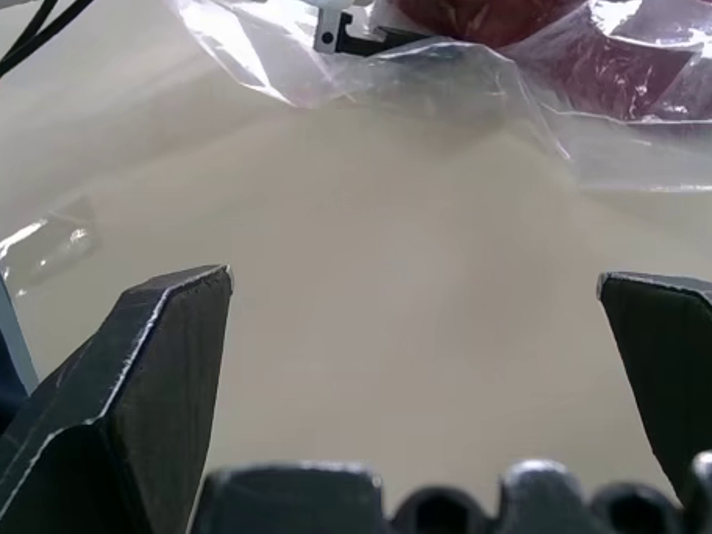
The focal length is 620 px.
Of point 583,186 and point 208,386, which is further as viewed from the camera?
point 583,186

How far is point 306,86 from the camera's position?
0.298 m

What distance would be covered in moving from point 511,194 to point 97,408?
0.197 metres

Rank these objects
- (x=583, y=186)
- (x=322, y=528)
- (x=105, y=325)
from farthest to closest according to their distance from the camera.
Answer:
1. (x=583, y=186)
2. (x=105, y=325)
3. (x=322, y=528)

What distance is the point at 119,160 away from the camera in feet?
0.983

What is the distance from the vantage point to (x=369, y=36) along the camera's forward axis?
285mm

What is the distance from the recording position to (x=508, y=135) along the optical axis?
249 millimetres

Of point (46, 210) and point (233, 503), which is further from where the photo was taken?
point (46, 210)

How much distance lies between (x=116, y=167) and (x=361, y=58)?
0.421 feet

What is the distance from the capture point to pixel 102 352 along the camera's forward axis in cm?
6.6

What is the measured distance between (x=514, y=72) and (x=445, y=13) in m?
0.043

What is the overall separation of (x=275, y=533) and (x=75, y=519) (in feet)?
0.073

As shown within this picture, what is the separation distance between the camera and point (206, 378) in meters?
0.084

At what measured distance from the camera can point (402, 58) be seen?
0.926ft

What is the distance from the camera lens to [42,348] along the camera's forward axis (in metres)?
0.244

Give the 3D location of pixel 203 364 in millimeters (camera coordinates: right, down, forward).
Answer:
(-20, 13, 83)

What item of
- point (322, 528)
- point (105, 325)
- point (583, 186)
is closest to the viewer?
point (322, 528)

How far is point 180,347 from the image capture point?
2.96 inches

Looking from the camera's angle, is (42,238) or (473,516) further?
(42,238)

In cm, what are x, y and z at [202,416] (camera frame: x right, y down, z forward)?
(-2.0, 1.9, 8.0)

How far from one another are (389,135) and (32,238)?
0.169 m

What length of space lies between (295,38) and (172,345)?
265mm

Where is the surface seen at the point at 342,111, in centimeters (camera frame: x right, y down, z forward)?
(-0.6, -7.2, 28.4)
